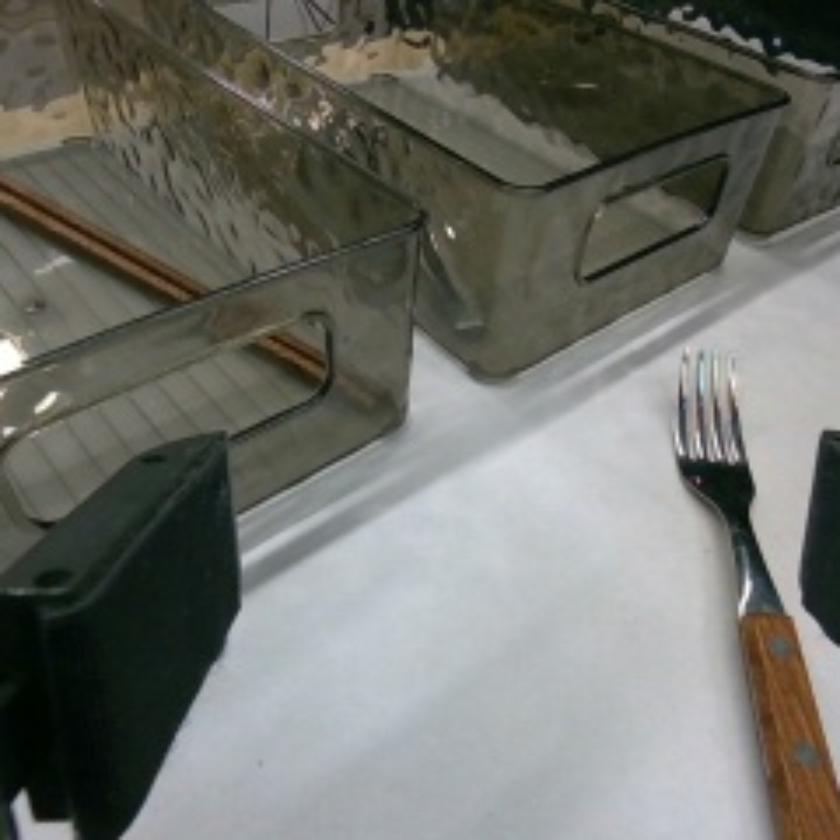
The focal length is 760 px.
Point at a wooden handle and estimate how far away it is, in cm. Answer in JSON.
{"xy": [813, 803], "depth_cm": 16.5}
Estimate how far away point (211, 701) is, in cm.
18.1
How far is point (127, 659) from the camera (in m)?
0.068
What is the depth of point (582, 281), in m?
0.267
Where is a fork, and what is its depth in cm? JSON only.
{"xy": [785, 673], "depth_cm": 18.6}
